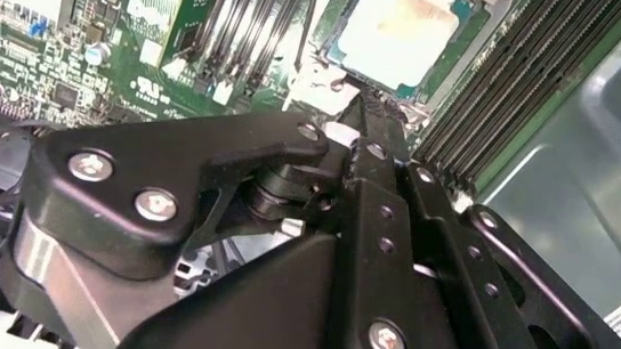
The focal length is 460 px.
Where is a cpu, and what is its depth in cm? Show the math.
Position in the image: (410, 19)
Endpoints: (358, 2), (439, 54)
Apparent size = √((439 − 358)² + (54 − 2)²) = 96 px
Real size ≈ 4.3 cm
Depth = focal length × real size ÷ apparent size = 460 × 4.3 ÷ 96 = 20.6 cm
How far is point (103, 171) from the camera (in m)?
0.069
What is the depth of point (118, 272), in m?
0.066
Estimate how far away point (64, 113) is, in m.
0.239
